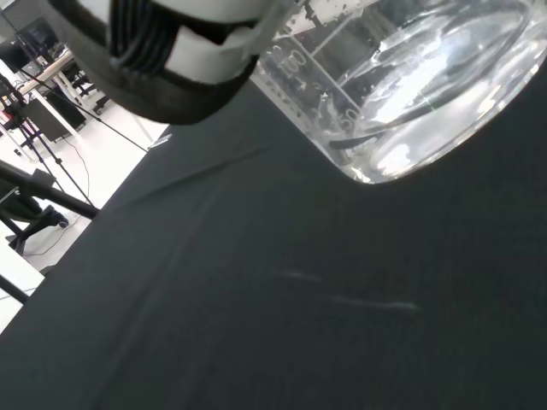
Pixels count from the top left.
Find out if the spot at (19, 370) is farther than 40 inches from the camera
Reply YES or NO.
NO.
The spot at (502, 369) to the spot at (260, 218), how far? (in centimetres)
Best guess: 26.0 centimetres.
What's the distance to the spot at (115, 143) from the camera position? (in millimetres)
That's 3680 millimetres.
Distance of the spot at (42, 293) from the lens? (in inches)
Depth: 23.7 inches.
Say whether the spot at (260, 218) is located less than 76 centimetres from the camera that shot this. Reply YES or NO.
YES.
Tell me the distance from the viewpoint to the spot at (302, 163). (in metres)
Around 0.491 metres.
